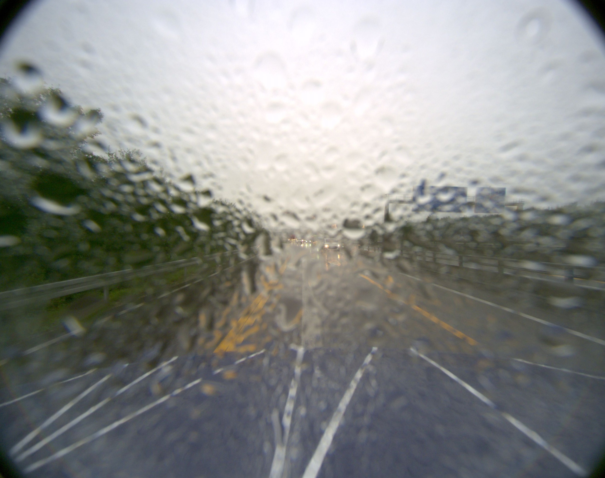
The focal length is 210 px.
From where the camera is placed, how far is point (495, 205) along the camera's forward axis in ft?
115

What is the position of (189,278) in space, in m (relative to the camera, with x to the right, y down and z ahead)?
(-5.37, 1.72, 9.96)

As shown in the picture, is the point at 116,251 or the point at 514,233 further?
the point at 514,233

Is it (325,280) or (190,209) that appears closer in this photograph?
(325,280)

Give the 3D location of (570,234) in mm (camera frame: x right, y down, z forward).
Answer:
(37613, -984, 29988)

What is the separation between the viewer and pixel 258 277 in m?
9.40

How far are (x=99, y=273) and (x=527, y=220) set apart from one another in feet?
183

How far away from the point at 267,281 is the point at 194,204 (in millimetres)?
15956

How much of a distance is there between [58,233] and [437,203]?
41.6 metres

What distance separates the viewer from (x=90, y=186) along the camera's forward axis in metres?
9.45

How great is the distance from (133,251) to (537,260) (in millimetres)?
22470

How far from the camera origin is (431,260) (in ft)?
29.3

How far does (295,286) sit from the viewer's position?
7.51 meters

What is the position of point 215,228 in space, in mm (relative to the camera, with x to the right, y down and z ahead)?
(-9730, -1379, 23371)

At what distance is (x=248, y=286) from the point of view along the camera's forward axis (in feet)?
25.3

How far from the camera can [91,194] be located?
8.91 meters

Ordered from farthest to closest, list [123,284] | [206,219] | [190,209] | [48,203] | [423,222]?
1. [423,222]
2. [206,219]
3. [190,209]
4. [48,203]
5. [123,284]

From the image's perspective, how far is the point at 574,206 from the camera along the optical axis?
3277 cm

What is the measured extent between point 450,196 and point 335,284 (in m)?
36.5

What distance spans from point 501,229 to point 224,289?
53978 millimetres

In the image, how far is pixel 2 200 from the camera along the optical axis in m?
6.26

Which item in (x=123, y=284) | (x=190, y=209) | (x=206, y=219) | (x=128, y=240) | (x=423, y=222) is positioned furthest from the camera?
(x=423, y=222)

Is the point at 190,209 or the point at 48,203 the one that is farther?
the point at 190,209
